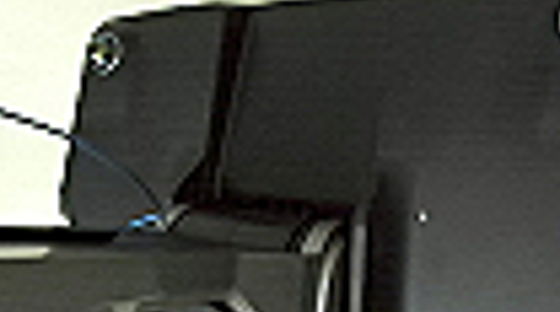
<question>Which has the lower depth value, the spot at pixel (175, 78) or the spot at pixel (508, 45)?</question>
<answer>Looks like the spot at pixel (508, 45).</answer>
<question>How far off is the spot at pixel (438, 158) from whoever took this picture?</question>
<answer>It's 42.1 cm away.</answer>
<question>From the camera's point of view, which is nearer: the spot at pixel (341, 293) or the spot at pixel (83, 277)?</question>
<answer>The spot at pixel (83, 277).</answer>
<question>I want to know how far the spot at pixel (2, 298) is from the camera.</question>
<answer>19.5 cm or so.</answer>
